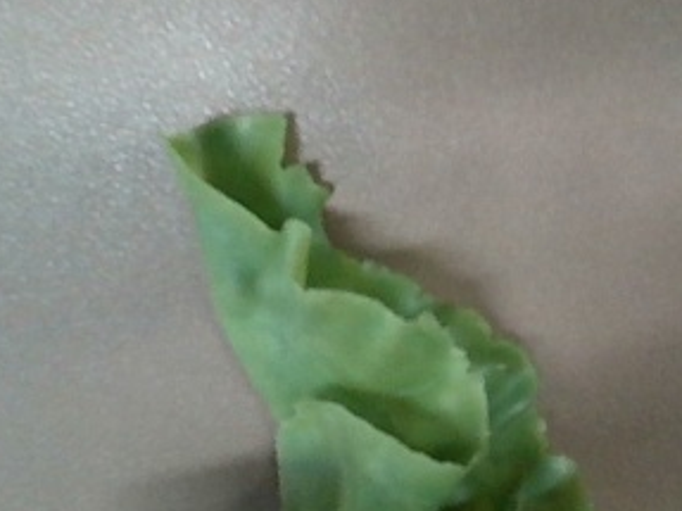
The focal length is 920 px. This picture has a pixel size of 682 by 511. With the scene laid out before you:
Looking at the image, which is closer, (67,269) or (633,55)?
(633,55)

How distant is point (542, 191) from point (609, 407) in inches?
1.44

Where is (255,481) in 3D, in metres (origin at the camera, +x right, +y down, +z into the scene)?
(-0.014, 0.038, 0.159)

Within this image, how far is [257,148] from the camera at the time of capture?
141 millimetres

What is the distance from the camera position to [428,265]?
0.468ft

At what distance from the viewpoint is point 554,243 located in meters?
0.14

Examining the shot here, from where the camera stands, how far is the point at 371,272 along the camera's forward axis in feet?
0.45

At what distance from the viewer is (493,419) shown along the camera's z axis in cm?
13.4

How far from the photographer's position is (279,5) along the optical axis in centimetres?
13.8

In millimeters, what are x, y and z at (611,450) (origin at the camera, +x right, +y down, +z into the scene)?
(44, 32, 143)

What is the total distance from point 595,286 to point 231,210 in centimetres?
5.5

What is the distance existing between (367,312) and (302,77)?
0.123 ft

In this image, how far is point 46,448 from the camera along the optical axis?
0.541 feet

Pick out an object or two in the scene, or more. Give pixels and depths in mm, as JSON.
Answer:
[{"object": "green lettuce", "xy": [381, 500], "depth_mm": 129}]

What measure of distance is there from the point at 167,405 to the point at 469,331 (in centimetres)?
5.4

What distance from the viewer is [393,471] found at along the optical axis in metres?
0.13
